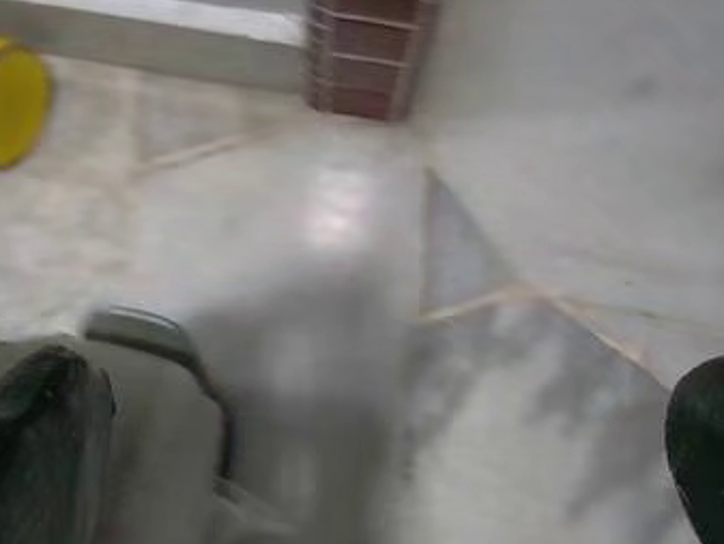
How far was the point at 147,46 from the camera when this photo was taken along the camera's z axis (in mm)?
609

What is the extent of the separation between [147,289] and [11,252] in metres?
0.103

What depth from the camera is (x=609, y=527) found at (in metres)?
0.620

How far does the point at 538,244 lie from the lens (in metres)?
0.651

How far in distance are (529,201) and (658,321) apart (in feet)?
0.423

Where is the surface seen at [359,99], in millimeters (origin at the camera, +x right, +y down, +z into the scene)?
(-2, -120, 623)

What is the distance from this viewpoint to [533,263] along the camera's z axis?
0.649 meters

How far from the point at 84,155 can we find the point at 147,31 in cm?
11.1

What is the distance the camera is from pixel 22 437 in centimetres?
7.4

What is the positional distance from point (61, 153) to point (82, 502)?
591 mm

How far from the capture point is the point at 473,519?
618mm

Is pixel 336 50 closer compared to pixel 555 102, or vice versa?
pixel 336 50

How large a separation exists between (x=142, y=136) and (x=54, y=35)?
91mm

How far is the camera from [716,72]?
66.5 cm

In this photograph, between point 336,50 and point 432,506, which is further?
point 432,506

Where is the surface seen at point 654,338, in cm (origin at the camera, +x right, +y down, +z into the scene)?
(21.3, 5.0, 64.4)

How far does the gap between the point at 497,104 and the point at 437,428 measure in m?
0.243

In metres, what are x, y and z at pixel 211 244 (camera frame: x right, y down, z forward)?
(-0.111, -0.020, 0.635)

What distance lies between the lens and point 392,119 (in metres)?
0.653

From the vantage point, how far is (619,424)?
0.632 m

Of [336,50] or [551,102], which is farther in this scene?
[551,102]
